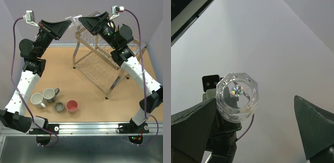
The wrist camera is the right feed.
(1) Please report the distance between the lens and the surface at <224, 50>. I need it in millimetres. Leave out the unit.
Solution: 670
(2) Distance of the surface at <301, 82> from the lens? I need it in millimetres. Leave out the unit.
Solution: 702
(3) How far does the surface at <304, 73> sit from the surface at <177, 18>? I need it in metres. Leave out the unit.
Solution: 2.293
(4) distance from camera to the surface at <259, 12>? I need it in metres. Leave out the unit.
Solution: 0.667
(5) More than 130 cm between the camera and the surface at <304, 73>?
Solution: No
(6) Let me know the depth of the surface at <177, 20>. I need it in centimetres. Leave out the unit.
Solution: 218.2
